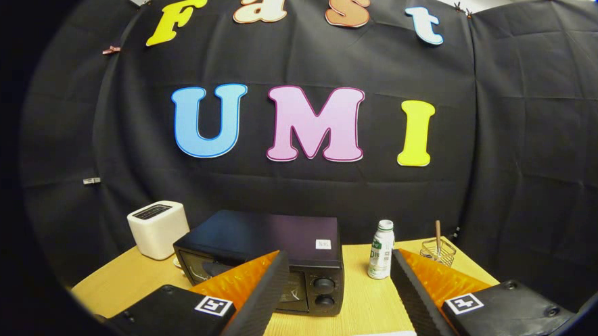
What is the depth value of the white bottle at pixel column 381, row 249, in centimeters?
48.7
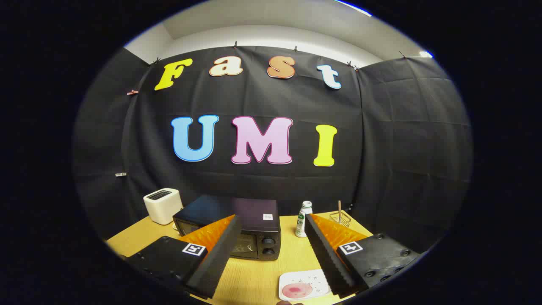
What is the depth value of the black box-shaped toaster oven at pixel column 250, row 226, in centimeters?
32.7
